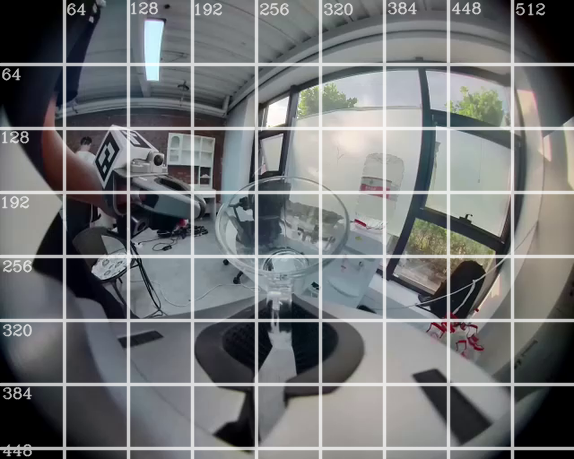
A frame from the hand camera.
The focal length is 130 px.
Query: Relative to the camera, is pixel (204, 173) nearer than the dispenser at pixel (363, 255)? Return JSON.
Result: {"result": false}
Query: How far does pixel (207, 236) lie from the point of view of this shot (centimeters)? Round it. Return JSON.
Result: {"result_cm": 219}
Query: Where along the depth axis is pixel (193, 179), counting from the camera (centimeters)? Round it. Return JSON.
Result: {"result_cm": 265}
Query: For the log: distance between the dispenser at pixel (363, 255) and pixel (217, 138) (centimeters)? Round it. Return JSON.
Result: {"result_cm": 372}
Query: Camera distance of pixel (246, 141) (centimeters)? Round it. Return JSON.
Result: {"result_cm": 233}
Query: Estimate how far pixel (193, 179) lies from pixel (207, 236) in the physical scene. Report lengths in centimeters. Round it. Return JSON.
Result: {"result_cm": 153}
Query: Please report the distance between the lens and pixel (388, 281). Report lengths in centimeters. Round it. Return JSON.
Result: {"result_cm": 104}
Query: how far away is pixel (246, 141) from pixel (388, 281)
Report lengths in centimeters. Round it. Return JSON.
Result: {"result_cm": 309}
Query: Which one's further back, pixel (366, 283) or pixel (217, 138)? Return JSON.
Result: {"result": "pixel (217, 138)"}
